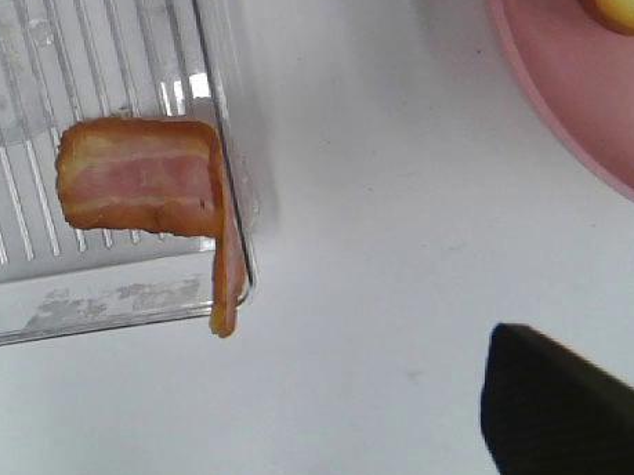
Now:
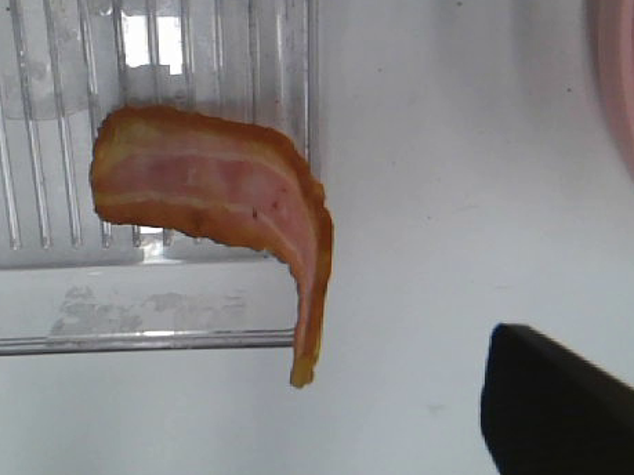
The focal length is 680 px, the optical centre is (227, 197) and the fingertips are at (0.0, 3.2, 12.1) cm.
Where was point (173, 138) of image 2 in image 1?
[123, 145]
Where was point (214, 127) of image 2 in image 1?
[154, 130]
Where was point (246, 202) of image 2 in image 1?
[193, 193]
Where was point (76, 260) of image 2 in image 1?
[58, 268]
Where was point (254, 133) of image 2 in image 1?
[186, 128]
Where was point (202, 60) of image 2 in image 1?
[137, 72]
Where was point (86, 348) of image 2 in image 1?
[55, 334]
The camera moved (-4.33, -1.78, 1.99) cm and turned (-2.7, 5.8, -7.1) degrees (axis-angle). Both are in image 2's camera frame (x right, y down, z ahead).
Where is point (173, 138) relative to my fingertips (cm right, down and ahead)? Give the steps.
In image 1: (123, 145)
Lens distortion: small
Without the rotation = (123, 145) rotated by (2.7, -5.8, 7.1) degrees = (60, 94)
Parallax in x = 60 - 173 = -113 px
Pixels from centre = 60 - 227 = -167 px
Depth = (focal length * move right - pixels from centre * move ahead) / parallax = (680 * (-4.33) - (-167) * 1.99) / (-113) = (-2944.4 - (-332.33)) / (-113) = -2612.07 / (-113) = 23.1 cm
Right of the camera = (x - centre x) * depth / focal length = (173 - 227) * 23.1 / 680 = -1.8 cm
Down from the camera = (y - centre y) * depth / focal length = (138 - 197) * 23.1 / 680 = -2.0 cm
From the fingertips = (right, down, depth) - fingertips = (-1.8, -2.0, 23.1) - (0.0, 3.2, 12.1) = (-1.8, -5.2, 11.0) cm
If I closed now, would that point be between the fingertips? no
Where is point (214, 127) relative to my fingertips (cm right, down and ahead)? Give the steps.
In image 1: (154, 130)
Lens distortion: small
Without the rotation = (154, 130) rotated by (2.7, -5.8, 7.1) degrees = (94, 83)
Parallax in x = 94 - 214 = -120 px
Pixels from centre = 94 - 227 = -133 px
Depth = (focal length * move right - pixels from centre * move ahead) / parallax = (680 * (-4.33) - (-133) * 1.99) / (-120) = (-2944.4 - (-264.67)) / (-120) = -2679.73 / (-120) = 22.3 cm
Right of the camera = (x - centre x) * depth / focal length = (214 - 227) * 22.3 / 680 = -0.4 cm
Down from the camera = (y - centre y) * depth / focal length = (127 - 197) * 22.3 / 680 = -2.3 cm
From the fingertips = (right, down, depth) - fingertips = (-0.4, -2.3, 22.3) - (0.0, 3.2, 12.1) = (-0.4, -5.5, 10.2) cm
If I closed now, would that point be between the fingertips? no
